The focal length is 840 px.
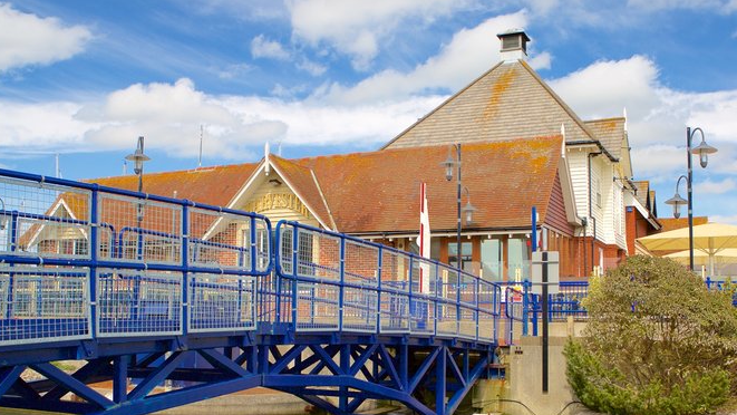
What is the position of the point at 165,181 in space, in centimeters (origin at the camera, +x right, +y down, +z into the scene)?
(-887, -114, 3707)

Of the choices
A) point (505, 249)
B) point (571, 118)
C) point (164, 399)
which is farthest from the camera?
point (571, 118)

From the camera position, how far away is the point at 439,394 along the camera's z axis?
17577 millimetres

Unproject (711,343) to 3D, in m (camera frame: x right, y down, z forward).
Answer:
(6.90, 2.72, 16.54)

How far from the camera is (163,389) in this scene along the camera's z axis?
2041cm

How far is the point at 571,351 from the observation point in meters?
18.2

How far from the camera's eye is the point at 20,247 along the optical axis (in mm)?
8417

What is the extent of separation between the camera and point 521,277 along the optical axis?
86.2ft

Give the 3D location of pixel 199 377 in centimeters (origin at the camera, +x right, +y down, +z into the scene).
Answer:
(-249, 250, 1235)

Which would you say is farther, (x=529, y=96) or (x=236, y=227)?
(x=529, y=96)

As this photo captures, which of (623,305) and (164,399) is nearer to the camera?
(164,399)

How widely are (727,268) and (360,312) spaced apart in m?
20.0

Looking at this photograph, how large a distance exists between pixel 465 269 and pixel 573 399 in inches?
376

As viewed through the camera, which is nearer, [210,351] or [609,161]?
[210,351]

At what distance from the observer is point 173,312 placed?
9.35 metres

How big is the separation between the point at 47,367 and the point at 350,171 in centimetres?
2538

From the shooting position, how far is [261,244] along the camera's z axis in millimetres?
11330

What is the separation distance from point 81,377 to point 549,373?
12.0m

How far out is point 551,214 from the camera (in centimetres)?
2788

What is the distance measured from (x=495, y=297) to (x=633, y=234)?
25545 millimetres

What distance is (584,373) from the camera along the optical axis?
17758 millimetres

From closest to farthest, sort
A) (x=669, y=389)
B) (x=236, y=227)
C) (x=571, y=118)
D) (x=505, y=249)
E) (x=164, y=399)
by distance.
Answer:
1. (x=164, y=399)
2. (x=236, y=227)
3. (x=669, y=389)
4. (x=505, y=249)
5. (x=571, y=118)

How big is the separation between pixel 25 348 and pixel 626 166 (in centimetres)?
3618
